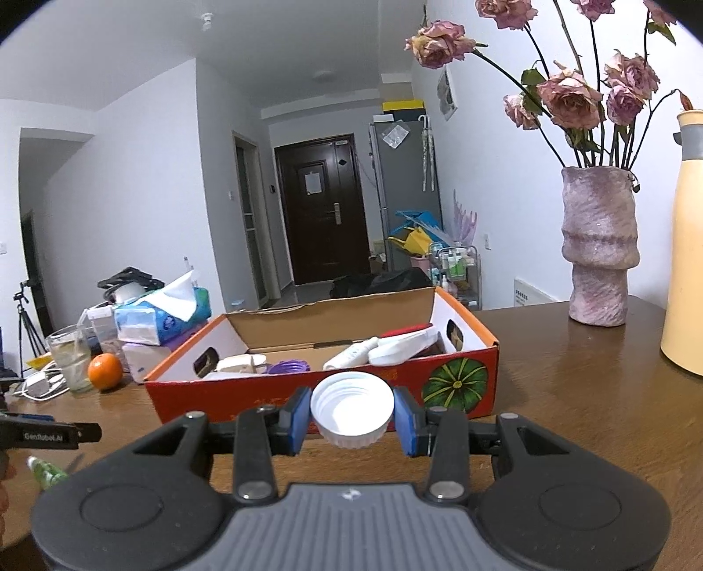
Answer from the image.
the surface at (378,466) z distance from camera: 9 in
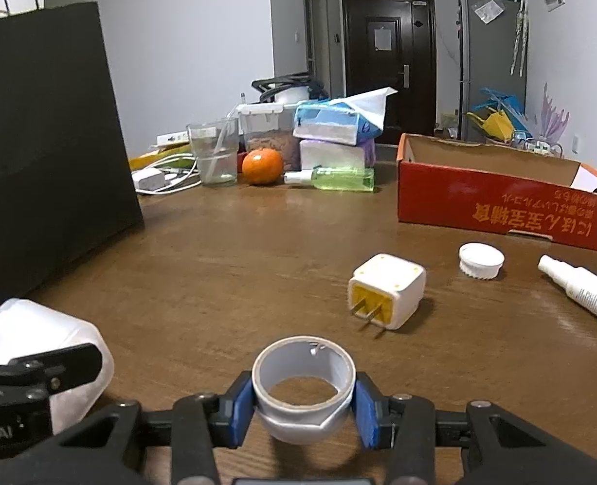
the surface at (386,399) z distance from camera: 4 in
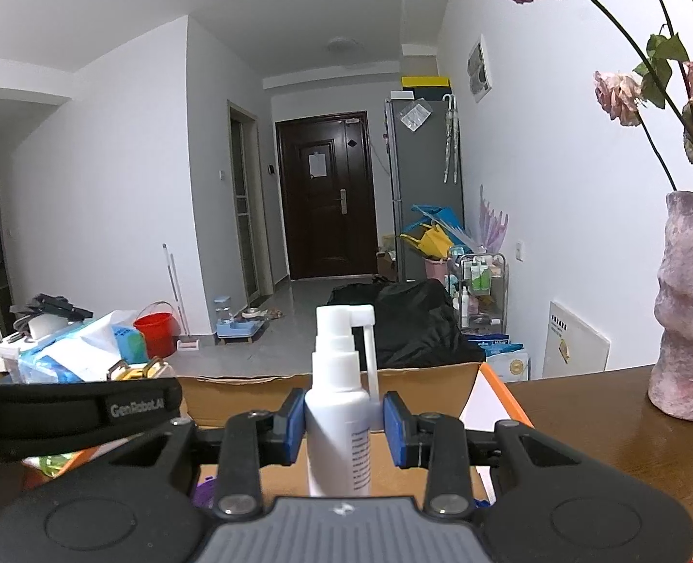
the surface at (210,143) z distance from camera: 107 in
